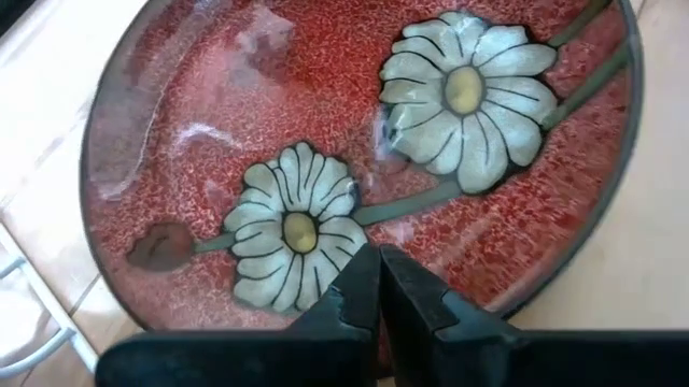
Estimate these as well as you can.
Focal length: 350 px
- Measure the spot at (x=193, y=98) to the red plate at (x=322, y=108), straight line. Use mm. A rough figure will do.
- 63 mm
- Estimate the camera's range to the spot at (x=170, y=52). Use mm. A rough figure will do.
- 163 mm
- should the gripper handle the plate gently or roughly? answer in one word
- gently
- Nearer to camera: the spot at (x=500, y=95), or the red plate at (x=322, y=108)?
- the spot at (x=500, y=95)
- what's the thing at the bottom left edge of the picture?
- part of a white wire rack or frame
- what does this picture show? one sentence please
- a glossy red plate decorated with white flowers lies on a pale surface, with the dark gripper in front of it and part of a white rack at the left edge.
